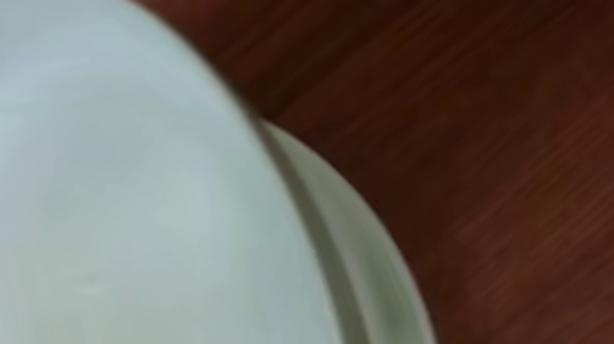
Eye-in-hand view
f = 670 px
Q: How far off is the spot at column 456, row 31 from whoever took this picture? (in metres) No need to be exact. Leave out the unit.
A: 0.19
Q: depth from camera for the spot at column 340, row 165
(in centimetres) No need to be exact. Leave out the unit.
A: 20
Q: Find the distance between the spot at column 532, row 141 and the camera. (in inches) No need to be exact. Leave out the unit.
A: 7
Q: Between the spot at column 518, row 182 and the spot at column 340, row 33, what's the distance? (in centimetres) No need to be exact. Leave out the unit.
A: 7
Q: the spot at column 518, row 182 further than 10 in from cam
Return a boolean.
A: false
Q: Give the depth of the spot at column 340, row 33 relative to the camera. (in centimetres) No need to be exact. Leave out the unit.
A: 20
